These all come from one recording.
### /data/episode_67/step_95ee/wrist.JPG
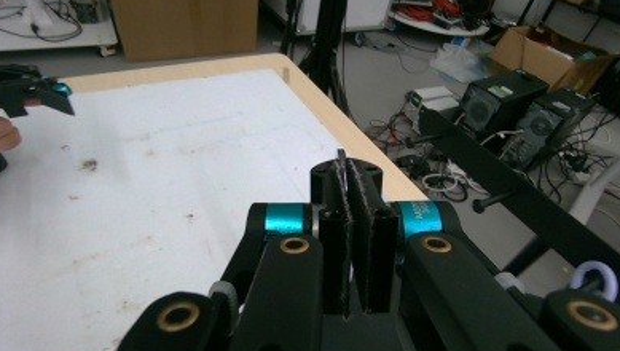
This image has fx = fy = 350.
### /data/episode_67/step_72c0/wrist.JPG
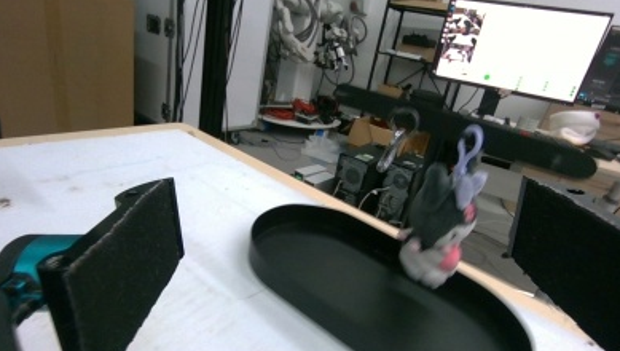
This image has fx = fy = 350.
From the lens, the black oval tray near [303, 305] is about 31.5 centimetres away.
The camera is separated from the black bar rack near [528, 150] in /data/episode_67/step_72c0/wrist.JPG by 28.7 centimetres.
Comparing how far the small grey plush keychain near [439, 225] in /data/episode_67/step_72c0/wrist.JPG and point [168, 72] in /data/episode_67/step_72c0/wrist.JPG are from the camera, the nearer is the small grey plush keychain near [439, 225] in /data/episode_67/step_72c0/wrist.JPG.
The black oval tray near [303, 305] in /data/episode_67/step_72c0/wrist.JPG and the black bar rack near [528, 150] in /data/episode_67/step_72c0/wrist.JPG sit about 23.5 centimetres from each other.
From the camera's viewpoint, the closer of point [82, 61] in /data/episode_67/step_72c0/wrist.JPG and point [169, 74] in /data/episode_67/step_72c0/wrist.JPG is point [82, 61] in /data/episode_67/step_72c0/wrist.JPG.
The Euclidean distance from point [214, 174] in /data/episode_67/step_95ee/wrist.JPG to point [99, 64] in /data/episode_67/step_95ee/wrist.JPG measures 169.7 centimetres.
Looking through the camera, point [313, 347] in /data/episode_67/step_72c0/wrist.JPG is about 29.0 centimetres away.
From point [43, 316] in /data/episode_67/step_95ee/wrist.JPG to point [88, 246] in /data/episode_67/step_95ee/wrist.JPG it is 7.4 centimetres.
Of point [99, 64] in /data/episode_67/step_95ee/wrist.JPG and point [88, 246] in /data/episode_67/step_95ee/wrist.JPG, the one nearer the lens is point [88, 246] in /data/episode_67/step_95ee/wrist.JPG.
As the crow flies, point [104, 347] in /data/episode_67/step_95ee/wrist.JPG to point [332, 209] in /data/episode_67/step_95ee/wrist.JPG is 30.7 centimetres.
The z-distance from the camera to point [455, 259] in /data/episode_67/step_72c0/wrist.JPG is 32.6 centimetres.
